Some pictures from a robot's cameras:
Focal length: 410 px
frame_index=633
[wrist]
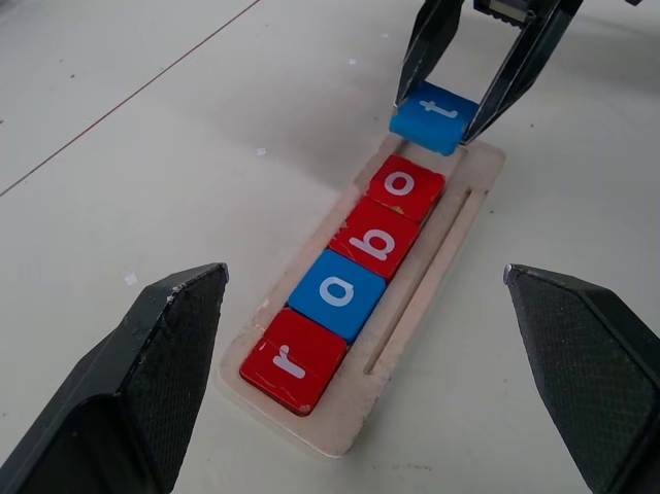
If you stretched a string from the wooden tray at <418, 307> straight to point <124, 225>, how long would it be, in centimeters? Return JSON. {"estimate_cm": 14.1}
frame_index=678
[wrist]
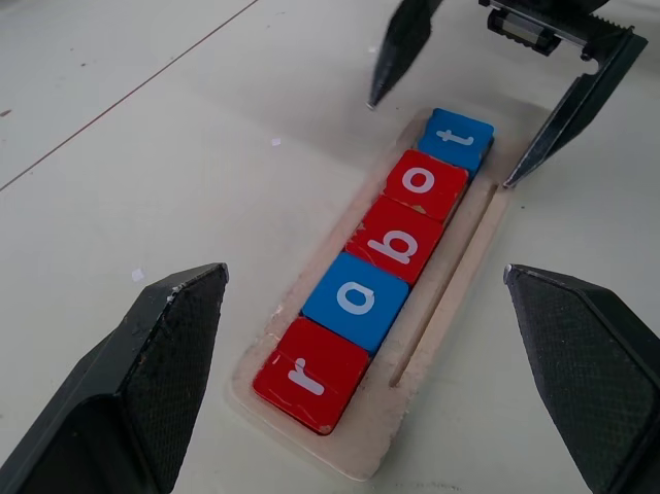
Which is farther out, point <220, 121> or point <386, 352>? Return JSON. {"estimate": "point <220, 121>"}
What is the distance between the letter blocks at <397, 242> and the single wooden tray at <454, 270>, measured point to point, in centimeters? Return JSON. {"estimate_cm": 2.6}
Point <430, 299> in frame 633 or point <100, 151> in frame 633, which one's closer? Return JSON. {"estimate": "point <430, 299> in frame 633"}
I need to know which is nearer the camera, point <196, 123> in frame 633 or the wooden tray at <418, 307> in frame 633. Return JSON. {"estimate": "wooden tray at <418, 307> in frame 633"}
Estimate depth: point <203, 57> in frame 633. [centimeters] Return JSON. {"estimate_cm": 25.2}
